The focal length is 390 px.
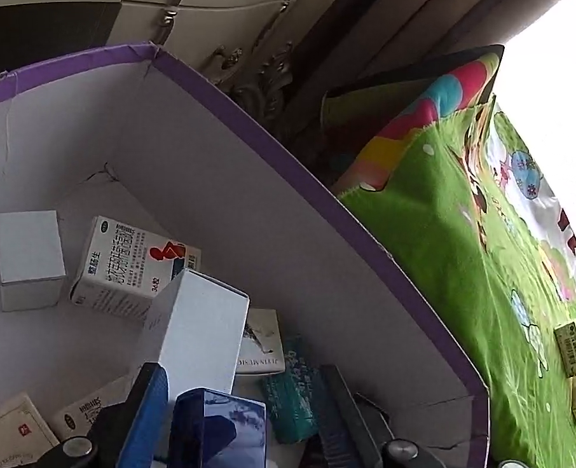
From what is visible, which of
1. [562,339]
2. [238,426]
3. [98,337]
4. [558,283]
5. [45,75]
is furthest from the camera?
[558,283]

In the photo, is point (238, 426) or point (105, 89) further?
point (105, 89)

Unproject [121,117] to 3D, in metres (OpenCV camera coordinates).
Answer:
(-0.099, -0.073, 0.216)

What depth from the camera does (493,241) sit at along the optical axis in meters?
0.39

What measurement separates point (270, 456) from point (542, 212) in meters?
0.71

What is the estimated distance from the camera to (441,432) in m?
0.23

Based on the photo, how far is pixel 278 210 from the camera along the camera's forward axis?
0.22 meters

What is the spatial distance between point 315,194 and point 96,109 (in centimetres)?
12.9

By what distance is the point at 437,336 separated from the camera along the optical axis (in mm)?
218

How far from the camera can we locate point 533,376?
0.30m

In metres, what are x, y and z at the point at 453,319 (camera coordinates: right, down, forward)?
(0.105, 0.051, 0.226)

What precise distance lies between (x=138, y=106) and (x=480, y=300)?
0.25 metres

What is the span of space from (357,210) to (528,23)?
46.2 cm

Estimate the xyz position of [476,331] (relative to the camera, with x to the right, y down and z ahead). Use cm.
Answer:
(12.5, 6.0, 22.9)

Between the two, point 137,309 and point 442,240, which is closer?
point 137,309

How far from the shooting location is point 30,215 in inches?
6.54

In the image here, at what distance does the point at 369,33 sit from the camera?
49.6cm

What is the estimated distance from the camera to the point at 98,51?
0.16 metres

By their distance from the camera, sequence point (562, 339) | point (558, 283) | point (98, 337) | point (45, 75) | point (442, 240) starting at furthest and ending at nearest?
point (558, 283), point (562, 339), point (442, 240), point (98, 337), point (45, 75)

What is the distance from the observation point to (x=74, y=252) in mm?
216

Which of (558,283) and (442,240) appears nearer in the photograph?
(442,240)

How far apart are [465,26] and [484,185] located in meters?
0.23
